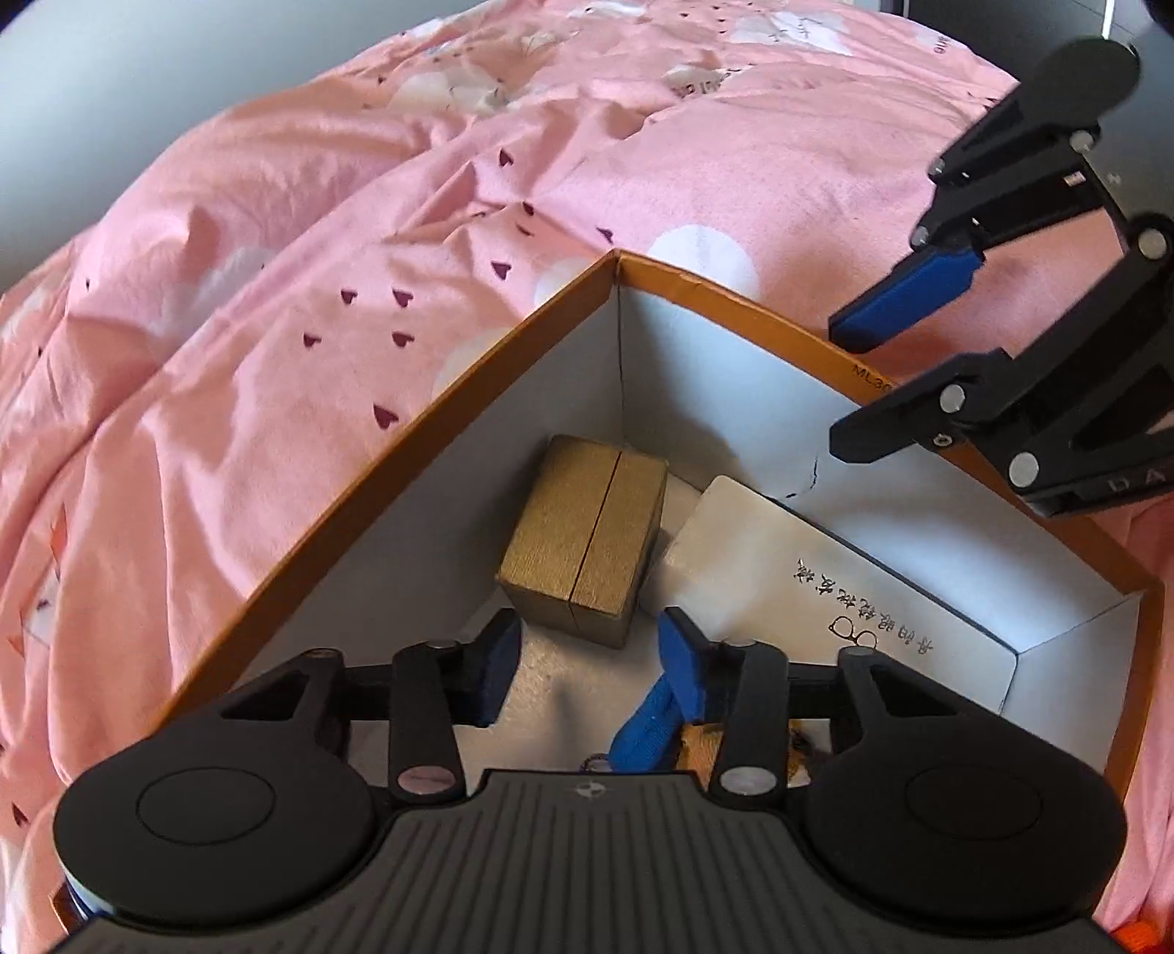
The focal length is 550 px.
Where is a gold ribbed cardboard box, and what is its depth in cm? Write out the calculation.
Location: (577, 558)
Opposite edges: (520, 518), (647, 556)
Span in the image = √((647 − 520)² + (556 − 518)²) = 133 px
Real span ≈ 4.3 cm
Depth = focal length × real span ÷ span in the image = 550 × 4.3 ÷ 133 = 17.8 cm
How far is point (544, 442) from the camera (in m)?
0.190
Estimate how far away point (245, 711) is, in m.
0.070
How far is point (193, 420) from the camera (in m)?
0.259
